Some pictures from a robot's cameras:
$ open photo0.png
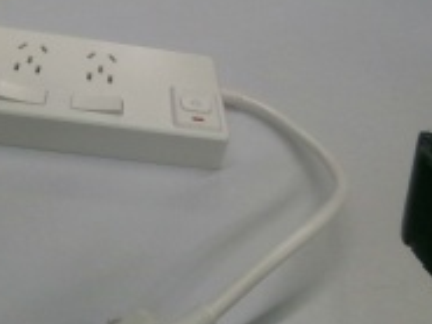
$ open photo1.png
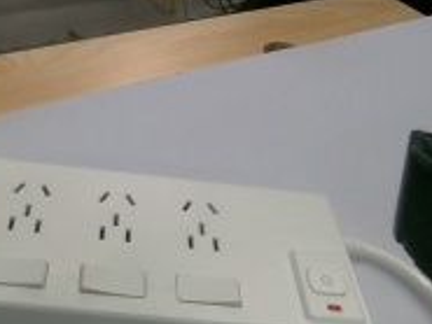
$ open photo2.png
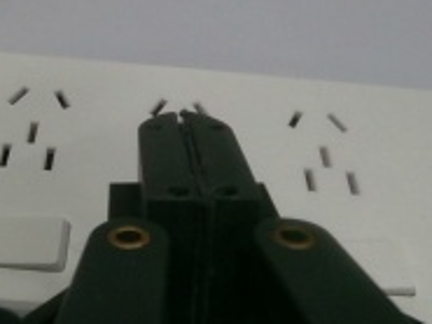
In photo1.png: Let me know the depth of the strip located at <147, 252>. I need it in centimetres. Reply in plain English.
From the lens, the strip located at <147, 252> is about 24.4 cm away.

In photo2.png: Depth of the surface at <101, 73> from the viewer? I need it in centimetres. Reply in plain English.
The distance from the camera to the surface at <101, 73> is 16.3 cm.

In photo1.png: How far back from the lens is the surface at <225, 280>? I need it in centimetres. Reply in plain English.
Seen from the camera, the surface at <225, 280> lies at a depth of 24.3 cm.

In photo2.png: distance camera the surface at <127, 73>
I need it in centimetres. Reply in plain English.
From the lens, the surface at <127, 73> is about 16.6 cm away.

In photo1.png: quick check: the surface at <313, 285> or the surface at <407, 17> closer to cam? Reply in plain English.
The surface at <313, 285> and the surface at <407, 17> differ in depth, and the closer of them is the surface at <313, 285>.

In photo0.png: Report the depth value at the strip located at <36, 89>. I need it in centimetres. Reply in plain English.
From where the picture was taken, the strip located at <36, 89> is about 27.4 cm away.

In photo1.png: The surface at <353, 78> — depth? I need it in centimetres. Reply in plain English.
The camera's distance to the surface at <353, 78> comes out to 46.2 cm.

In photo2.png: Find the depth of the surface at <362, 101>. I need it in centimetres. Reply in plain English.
In camera coordinates, the surface at <362, 101> has a depth of 18.0 cm.

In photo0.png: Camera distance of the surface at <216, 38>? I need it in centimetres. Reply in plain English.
In camera coordinates, the surface at <216, 38> has a depth of 42.0 cm.

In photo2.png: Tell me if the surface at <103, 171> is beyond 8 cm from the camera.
Yes.

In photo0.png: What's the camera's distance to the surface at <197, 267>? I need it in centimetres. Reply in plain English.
Relative to the camera, the surface at <197, 267> sits at a depth of 25.4 cm.

